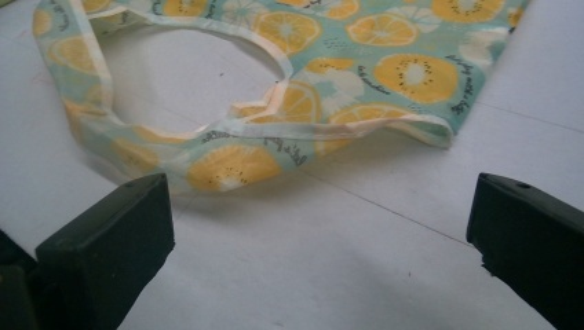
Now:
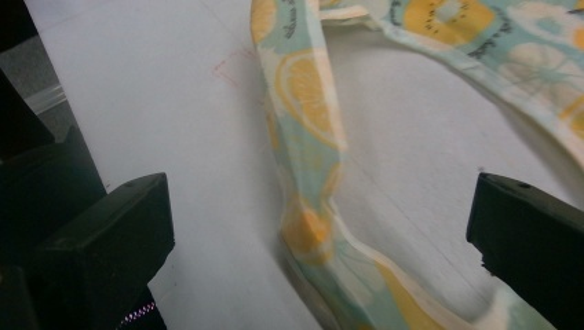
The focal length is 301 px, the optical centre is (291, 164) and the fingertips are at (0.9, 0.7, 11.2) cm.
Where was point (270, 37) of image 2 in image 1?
[48, 33]
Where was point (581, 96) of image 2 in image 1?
[257, 16]
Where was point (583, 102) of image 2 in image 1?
[259, 18]
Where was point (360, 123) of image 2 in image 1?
[143, 76]
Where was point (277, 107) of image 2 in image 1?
[48, 63]
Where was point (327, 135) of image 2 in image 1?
[90, 72]
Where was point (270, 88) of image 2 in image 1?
[47, 57]
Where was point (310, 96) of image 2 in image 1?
[77, 55]
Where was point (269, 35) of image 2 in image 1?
[47, 31]
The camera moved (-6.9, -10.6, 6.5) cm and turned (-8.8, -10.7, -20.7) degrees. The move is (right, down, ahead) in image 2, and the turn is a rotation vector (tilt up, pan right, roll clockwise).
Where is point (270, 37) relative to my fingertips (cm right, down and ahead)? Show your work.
Match in image 1: (48, 33)
Lens distortion: small
Corrected for the turn = (48, 33) rotated by (8.8, 10.7, 20.7) degrees = (176, -76)
Parallax in y = -76 − 37 = -113 px
Pixels from centre = -76 − 164 = -240 px
Depth = (focal length × move down − pixels from centre × move ahead) ÷ parallax = (301 × (-10.6) − (-240) × 6.5) ÷ (-113) = (-3190.6 − (-1560)) ÷ (-113) = -1630.6 ÷ (-113) = 14.4 cm
Right of the camera = (x − centre x) × depth ÷ focal length = (270 − 291) × 14.4 ÷ 301 = -1.0 cm
Down from the camera = (y − centre y) × depth ÷ focal length = (37 − 164) × 14.4 ÷ 301 = -6.1 cm
From the fingertips = (right, down, depth) − fingertips = (-1.0, -6.1, 14.4) − (0.9, 0.7, 11.2) = (-1.9, -6.8, 3.2) cm
Would the fingertips close on that exact spot? no
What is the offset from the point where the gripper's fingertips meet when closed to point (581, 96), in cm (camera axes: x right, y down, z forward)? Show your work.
Match in image 1: (257, 16)
Lens distortion: small
Corrected for the turn = (257, 16) rotated by (8.8, 10.7, 20.7) degrees = (381, -41)
Parallax in x = 381 − 581 = -200 px
Pixels from centre = 381 − 291 = 90 px
Depth = (focal length × move right − pixels from centre × move ahead) ÷ parallax = (301 × (-6.9) − 90 × 6.5) ÷ (-200) = (-2076.9 − 585) ÷ (-200) = -2661.9 ÷ (-200) = 13.3 cm
Right of the camera ≈ 13.0 cm
Down from the camera ≈ -3.0 cm
From the fingertips = (right, down, depth) − fingertips = (13.0, -3.0, 13.3) − (0.9, 0.7, 11.2) = (12.1, -3.7, 2.1) cm
Would the fingertips close on that exact spot? no
